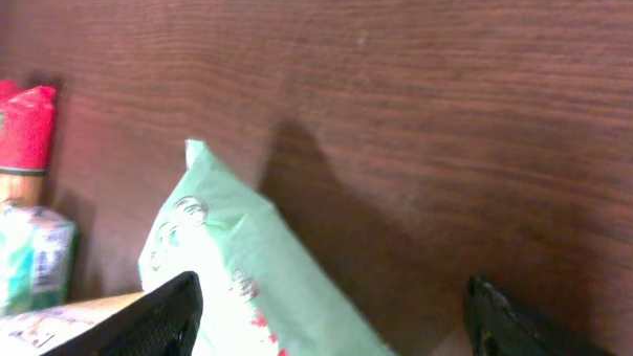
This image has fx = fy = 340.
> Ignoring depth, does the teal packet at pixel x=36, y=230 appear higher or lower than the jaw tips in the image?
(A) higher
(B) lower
(A)
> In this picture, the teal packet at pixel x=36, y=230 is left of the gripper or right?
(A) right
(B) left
(B)
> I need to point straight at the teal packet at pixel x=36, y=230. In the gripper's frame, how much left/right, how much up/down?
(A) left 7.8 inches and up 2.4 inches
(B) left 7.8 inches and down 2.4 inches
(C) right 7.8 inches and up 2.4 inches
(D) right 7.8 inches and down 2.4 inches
(B)
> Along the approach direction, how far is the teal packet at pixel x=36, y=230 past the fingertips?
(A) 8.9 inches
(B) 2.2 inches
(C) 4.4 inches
(C)
